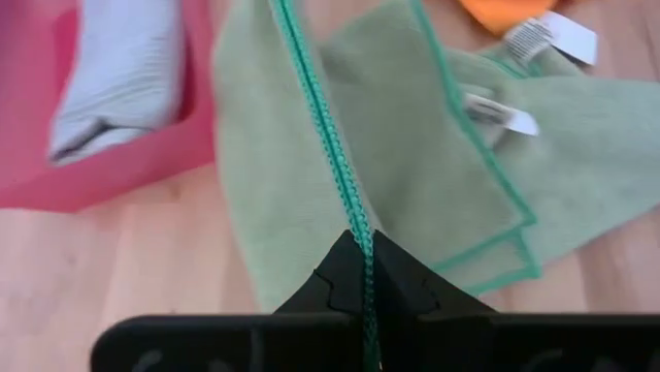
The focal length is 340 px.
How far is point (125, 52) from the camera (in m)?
0.28
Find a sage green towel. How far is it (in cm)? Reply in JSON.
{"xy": [448, 205], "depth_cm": 20.1}
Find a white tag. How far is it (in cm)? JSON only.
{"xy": [489, 113], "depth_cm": 20.6}
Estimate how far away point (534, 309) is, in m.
0.21
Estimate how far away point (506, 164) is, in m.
0.21
